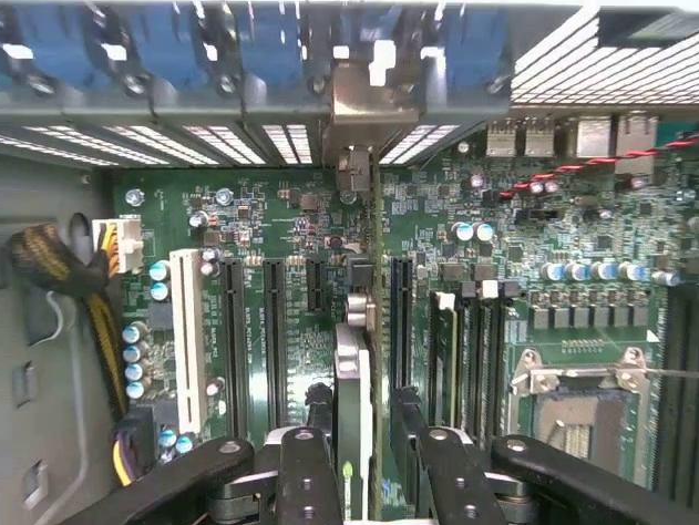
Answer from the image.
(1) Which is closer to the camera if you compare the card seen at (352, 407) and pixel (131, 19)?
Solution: Pixel (131, 19)
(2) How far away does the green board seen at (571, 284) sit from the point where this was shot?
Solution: 22.0 cm
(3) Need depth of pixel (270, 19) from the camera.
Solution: 8.4 cm
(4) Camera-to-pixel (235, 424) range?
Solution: 21.4 cm
